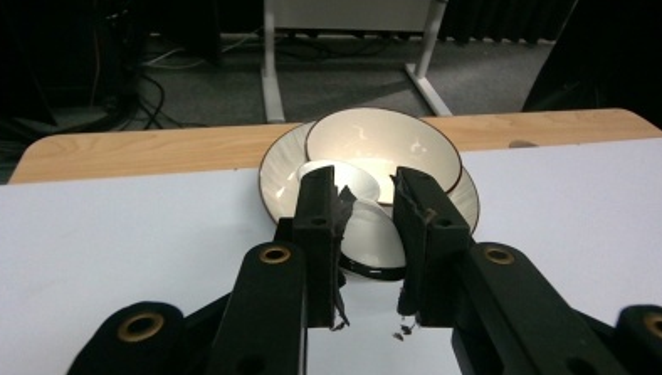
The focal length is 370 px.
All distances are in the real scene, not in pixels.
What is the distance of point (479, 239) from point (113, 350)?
0.985 ft

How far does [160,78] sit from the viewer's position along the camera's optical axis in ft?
5.406

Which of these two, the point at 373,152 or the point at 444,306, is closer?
the point at 444,306

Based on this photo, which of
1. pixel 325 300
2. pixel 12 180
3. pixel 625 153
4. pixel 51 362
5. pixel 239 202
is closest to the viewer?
pixel 325 300

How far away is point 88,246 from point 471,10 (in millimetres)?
2398

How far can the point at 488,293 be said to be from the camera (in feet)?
0.205

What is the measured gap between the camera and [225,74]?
173.7 cm

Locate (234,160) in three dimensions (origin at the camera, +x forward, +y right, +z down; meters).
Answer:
(0.378, -0.100, -0.028)

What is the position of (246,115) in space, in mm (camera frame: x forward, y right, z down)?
(1518, -353, -300)

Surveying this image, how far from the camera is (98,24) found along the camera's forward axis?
3.711 feet

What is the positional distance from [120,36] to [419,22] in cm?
126.0

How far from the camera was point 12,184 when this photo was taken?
326mm

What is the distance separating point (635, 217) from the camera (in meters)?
0.350

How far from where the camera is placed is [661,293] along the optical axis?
0.289 metres

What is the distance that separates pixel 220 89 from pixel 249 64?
0.271 m

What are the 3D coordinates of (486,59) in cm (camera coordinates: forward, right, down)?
(215.7, 92.3, -75.9)

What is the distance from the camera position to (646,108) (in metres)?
1.182

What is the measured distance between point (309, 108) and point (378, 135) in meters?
1.321

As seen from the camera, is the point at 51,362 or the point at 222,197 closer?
the point at 51,362

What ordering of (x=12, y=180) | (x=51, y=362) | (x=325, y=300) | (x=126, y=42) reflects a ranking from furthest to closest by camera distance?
(x=126, y=42) > (x=12, y=180) > (x=51, y=362) > (x=325, y=300)

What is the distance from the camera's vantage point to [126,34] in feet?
4.924

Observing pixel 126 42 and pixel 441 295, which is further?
pixel 126 42

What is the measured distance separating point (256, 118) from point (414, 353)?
138.0 centimetres
